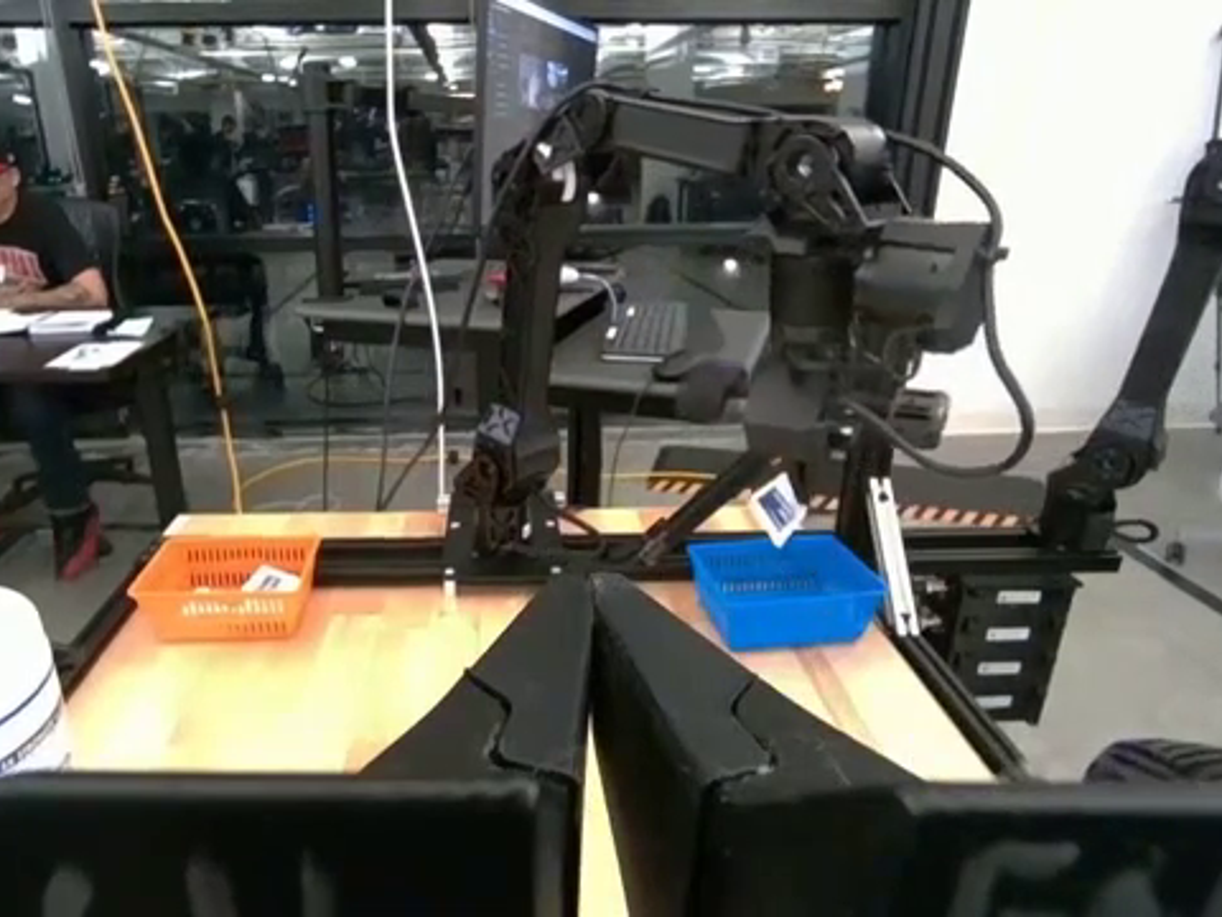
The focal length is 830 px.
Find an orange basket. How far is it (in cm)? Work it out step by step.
Location: (187, 594)
Opposite edges: (130, 590), (311, 587)
Apparent size = √((311 - 130)² + (590 - 587)²) = 181 px
Actual size ≈ 15.9 cm
Distance = focal length × actual size / apparent size = 830 × 15.9 / 181 = 72.9 cm
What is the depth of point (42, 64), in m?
2.97
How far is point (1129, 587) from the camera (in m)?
2.36
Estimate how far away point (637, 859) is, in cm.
7.9
